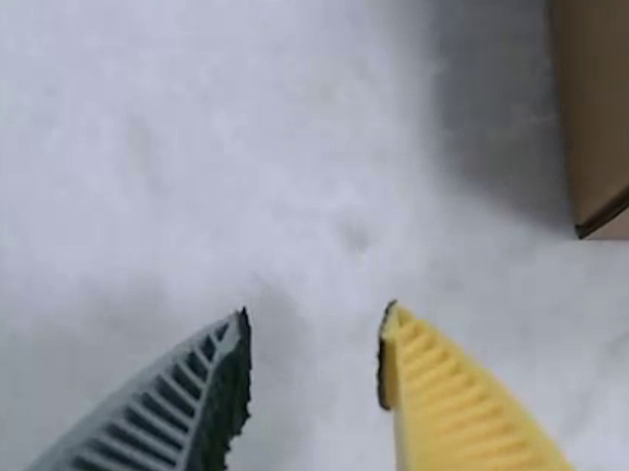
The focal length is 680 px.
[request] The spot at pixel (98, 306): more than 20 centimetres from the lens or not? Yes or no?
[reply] no
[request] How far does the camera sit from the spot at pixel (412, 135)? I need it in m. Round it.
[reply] 0.16 metres
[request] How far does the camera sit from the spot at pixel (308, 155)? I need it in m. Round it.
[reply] 0.16 metres
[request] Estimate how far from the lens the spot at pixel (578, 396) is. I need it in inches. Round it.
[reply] 6 inches
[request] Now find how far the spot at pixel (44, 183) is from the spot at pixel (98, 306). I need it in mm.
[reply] 31 millimetres
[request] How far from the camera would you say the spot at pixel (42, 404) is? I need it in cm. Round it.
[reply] 15 centimetres
